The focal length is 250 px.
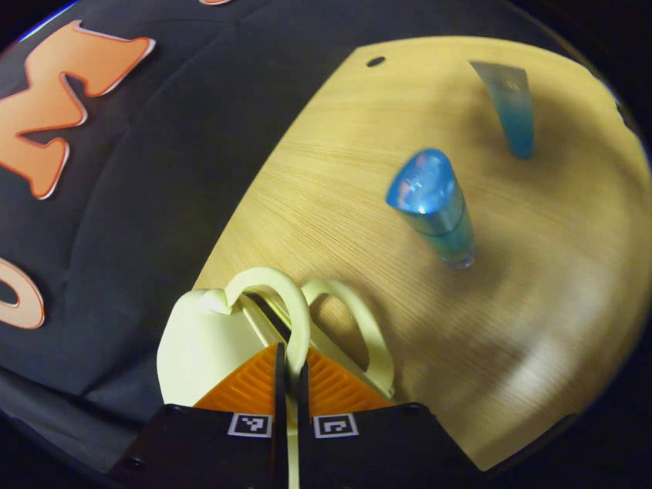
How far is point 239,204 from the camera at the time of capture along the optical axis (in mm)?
540

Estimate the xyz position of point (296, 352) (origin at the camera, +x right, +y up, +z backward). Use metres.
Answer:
(-0.014, -0.065, -0.120)

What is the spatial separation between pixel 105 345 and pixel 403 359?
2.421 ft

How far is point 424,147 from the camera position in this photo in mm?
299

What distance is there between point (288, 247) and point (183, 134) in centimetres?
31.0

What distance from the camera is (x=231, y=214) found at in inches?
21.39

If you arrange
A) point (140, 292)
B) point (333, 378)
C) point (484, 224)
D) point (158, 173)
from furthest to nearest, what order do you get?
point (140, 292), point (158, 173), point (484, 224), point (333, 378)

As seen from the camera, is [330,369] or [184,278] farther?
[184,278]

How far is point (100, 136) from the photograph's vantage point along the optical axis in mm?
250

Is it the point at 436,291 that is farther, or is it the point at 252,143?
the point at 252,143

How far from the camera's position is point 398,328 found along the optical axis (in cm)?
23.9

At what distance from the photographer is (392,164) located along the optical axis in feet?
1.07

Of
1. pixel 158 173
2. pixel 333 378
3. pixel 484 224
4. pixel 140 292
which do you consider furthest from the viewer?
pixel 140 292

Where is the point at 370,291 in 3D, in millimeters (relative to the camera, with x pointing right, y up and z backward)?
(53, -61, -278)

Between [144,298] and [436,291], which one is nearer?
[436,291]

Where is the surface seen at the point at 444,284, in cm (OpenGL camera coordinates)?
(12.1, -4.5, -22.8)

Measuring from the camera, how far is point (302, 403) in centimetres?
8.0

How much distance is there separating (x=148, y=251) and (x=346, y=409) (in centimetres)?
53.5

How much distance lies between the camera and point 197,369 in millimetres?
147

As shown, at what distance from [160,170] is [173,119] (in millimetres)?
115

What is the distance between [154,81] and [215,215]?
36.2 cm

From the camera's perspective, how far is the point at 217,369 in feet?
0.46

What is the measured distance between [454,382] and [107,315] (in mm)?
705
